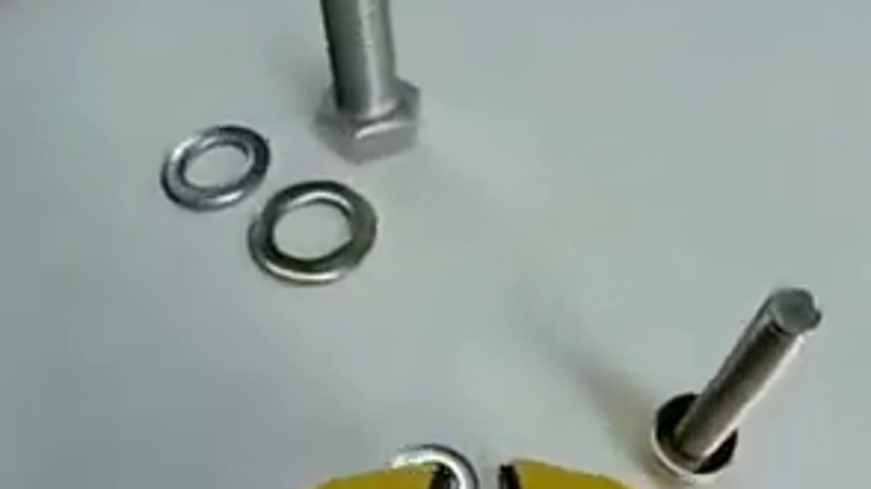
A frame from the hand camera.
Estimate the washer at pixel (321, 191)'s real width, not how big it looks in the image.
3.5 cm

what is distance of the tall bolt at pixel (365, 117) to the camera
18.4 cm

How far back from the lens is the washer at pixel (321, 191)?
17.8 cm

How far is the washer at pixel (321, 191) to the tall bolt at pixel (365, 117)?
2.6 cm

